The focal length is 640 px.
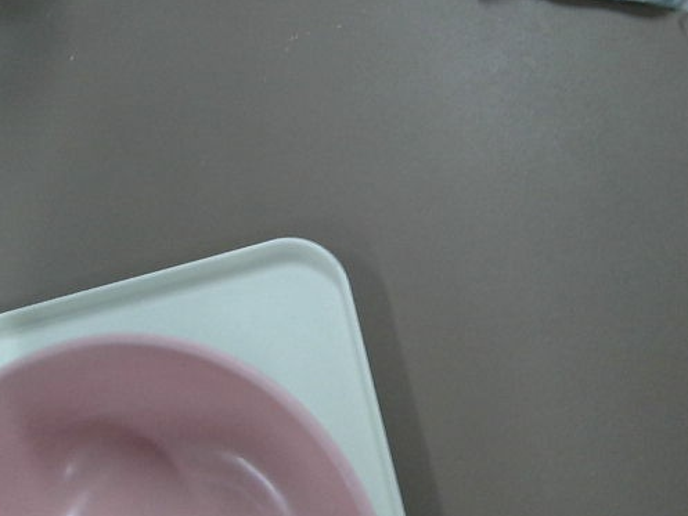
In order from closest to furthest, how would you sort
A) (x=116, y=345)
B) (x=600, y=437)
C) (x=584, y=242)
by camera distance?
(x=116, y=345) < (x=600, y=437) < (x=584, y=242)

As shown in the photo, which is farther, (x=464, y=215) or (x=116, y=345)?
(x=464, y=215)

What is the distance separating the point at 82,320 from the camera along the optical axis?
0.364 metres

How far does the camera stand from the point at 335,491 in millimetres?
218

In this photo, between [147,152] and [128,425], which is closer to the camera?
[128,425]

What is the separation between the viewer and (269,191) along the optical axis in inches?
14.23

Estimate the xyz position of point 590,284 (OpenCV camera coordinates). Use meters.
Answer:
(0.122, 0.013, 0.320)

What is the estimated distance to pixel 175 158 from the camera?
0.377 metres

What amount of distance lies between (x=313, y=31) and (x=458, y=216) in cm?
14.3

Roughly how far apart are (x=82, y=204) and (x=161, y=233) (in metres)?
0.056

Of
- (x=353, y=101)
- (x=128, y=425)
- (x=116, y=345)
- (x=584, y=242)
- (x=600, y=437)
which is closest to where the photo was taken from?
(x=116, y=345)

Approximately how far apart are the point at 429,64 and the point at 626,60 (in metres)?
0.103

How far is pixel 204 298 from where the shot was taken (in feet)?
1.158

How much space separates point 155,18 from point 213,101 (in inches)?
2.90

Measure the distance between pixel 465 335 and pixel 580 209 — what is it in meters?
0.087

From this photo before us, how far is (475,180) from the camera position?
342 mm

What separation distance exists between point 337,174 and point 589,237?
13.6cm

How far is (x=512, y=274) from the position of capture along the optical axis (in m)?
0.327

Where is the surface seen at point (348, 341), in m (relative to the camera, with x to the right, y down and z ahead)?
(0.002, 0.043, 0.332)

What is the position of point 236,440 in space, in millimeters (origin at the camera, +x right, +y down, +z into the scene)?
(-43, 72, 253)

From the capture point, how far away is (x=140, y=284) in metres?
0.357

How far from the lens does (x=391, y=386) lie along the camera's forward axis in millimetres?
325

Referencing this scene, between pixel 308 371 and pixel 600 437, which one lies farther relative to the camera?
pixel 308 371
